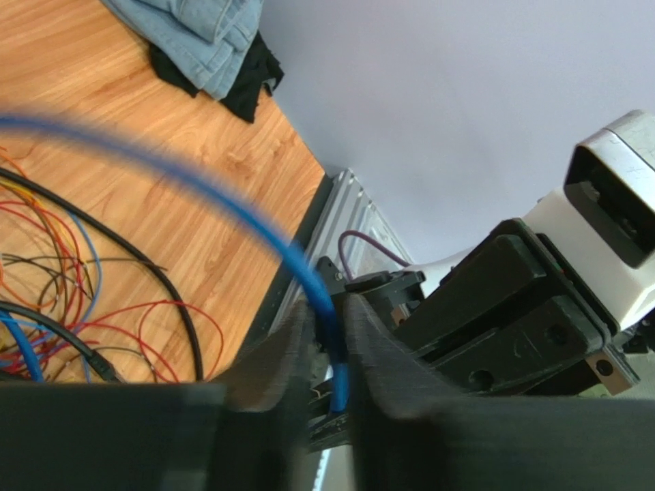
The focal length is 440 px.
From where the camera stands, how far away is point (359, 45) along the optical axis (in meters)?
0.61

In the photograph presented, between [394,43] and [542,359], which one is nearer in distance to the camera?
[542,359]

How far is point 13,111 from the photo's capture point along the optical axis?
0.34 metres

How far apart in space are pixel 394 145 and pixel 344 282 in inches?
9.69

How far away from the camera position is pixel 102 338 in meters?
0.34

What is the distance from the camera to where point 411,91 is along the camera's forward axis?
0.64 m

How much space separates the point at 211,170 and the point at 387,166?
13.20 inches

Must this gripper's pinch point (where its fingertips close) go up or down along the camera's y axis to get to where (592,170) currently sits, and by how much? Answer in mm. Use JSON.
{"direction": "up", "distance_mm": 46}

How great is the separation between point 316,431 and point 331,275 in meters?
0.43

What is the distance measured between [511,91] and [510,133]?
62 millimetres

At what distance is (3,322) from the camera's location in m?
0.29

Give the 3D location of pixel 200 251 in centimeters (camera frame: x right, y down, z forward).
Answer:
(-12.6, 0.7, 44.2)

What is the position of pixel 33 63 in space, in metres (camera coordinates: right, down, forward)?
(-0.239, -0.148, 0.360)

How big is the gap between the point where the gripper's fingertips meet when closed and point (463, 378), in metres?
0.07

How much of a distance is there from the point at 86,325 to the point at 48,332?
2.8 cm

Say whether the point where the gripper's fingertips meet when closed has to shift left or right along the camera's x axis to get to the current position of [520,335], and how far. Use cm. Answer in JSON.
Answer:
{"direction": "right", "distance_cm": 7.1}

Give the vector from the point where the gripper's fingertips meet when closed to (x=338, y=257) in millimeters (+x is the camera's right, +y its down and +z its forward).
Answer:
(16, -3, 498)

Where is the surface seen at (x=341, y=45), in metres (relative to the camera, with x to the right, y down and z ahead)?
(0.020, -0.279, 0.618)

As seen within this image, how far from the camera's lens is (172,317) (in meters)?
0.39

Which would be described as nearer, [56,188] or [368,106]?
[56,188]

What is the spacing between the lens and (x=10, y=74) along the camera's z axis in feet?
1.12

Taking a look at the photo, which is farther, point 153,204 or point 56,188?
point 153,204

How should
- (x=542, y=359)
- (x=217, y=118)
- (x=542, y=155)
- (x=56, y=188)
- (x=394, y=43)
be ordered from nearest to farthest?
(x=542, y=359)
(x=56, y=188)
(x=217, y=118)
(x=394, y=43)
(x=542, y=155)

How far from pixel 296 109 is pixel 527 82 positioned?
33.4cm

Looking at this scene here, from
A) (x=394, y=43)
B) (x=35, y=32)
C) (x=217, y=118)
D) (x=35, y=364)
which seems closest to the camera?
(x=35, y=364)

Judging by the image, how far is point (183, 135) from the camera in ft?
1.55

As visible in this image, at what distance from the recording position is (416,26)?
0.58m
